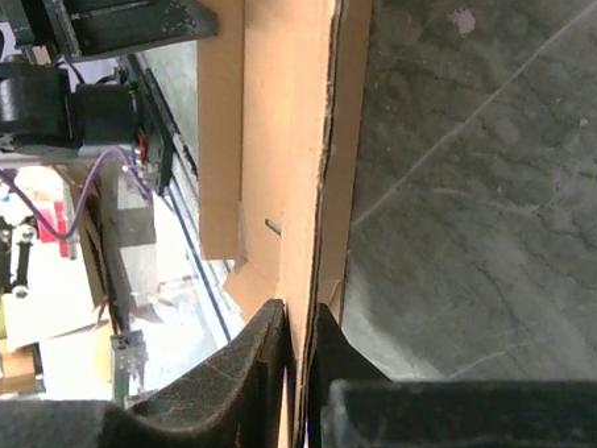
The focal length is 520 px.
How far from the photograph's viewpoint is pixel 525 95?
0.154 metres

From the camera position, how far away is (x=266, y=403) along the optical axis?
0.293 feet

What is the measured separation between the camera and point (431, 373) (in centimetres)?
20.3

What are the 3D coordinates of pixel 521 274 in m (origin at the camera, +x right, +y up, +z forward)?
(0.071, -0.016, 0.161)

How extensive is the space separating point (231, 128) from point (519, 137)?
0.215 m

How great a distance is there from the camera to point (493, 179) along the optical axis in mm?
167

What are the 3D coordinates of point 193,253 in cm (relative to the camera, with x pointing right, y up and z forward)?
(-9.5, -2.7, 47.1)

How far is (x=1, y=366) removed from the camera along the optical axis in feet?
9.272

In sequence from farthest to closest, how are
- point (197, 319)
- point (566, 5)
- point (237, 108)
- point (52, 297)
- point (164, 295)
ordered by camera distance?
point (52, 297)
point (164, 295)
point (197, 319)
point (237, 108)
point (566, 5)

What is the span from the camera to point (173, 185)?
510mm

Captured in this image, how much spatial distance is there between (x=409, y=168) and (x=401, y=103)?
0.025m

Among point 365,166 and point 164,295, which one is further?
point 164,295

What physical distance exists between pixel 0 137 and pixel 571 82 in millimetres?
487

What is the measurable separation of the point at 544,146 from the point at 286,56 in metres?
0.160

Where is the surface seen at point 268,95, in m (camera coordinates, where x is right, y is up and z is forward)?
(-0.017, 0.073, 0.300)

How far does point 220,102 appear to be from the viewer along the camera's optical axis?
329 mm

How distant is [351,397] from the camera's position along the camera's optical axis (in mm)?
34

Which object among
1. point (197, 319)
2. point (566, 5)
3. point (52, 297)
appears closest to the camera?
point (566, 5)

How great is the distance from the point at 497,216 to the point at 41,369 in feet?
10.466

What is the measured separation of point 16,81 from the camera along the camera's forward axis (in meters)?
0.481

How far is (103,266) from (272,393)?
0.901 m

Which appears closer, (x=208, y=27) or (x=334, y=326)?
(x=334, y=326)

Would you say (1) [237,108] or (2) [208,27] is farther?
(1) [237,108]
